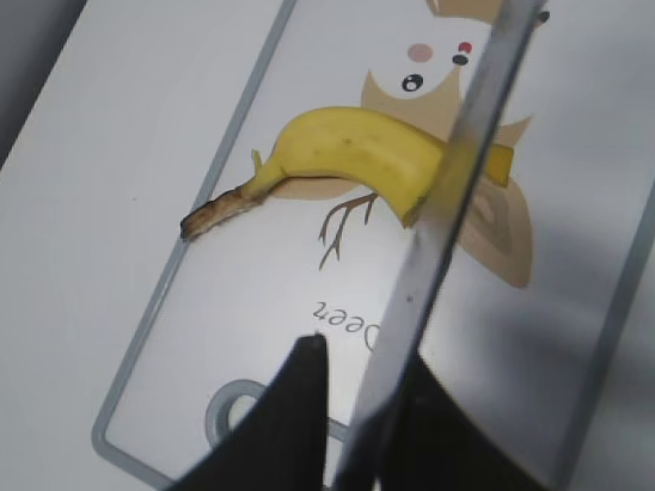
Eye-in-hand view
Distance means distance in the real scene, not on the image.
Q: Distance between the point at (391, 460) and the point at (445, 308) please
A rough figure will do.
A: Straight line: 19 centimetres.
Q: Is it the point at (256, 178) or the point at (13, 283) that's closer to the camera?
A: The point at (256, 178) is nearer.
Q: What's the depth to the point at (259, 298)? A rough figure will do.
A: Roughly 31 centimetres from the viewpoint.
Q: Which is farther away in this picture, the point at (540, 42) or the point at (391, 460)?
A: My answer is the point at (540, 42).
